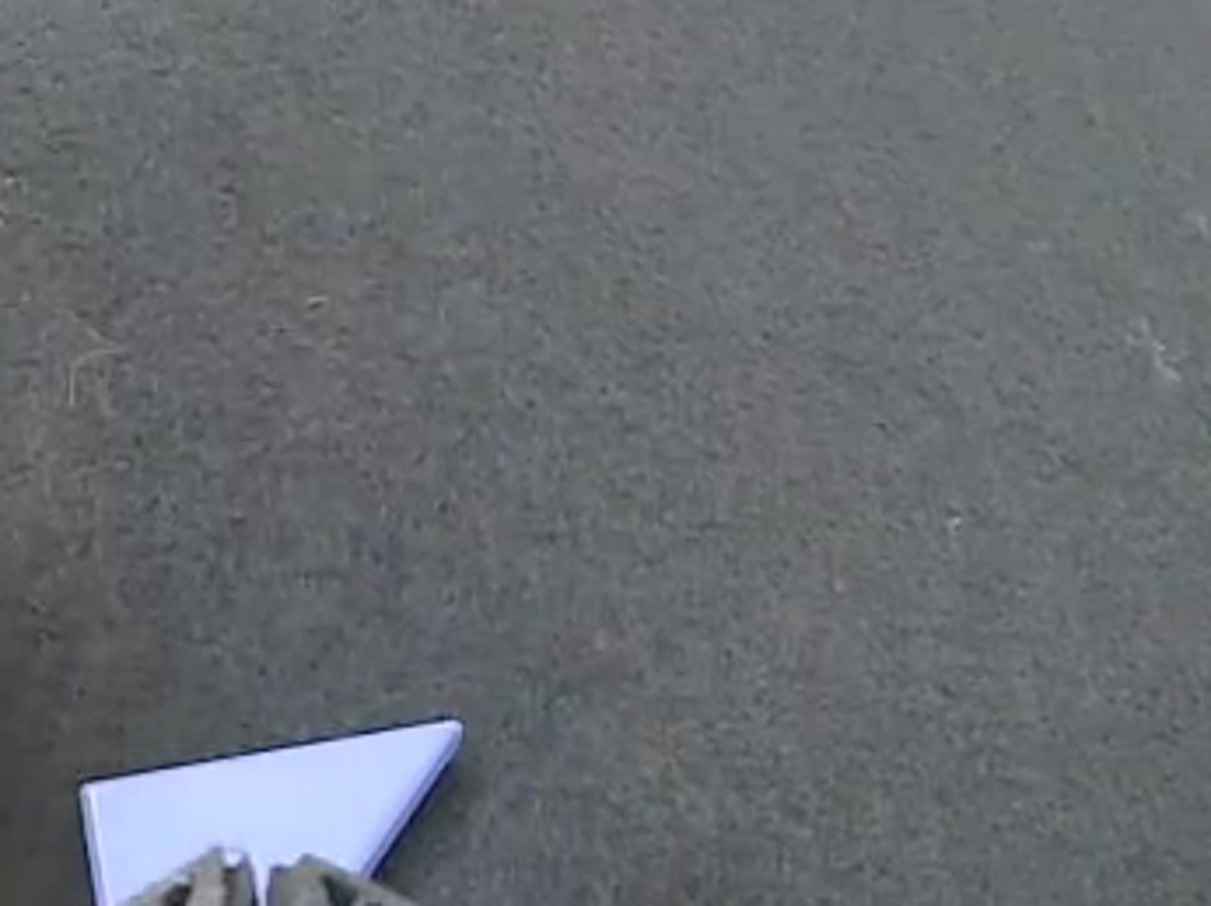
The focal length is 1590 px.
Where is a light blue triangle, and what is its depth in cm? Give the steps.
Pixel: (334, 799)
Opposite edges: (90, 850), (428, 792)
Size in the image = √((428 - 90)² + (850 - 792)²) = 343 px
Physical size ≈ 4.2 cm
Depth = focal length · physical size / size in the image = 1590 · 4.2 / 343 = 19.5 cm
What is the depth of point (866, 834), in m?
0.204
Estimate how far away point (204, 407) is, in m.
0.225
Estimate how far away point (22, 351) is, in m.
0.227
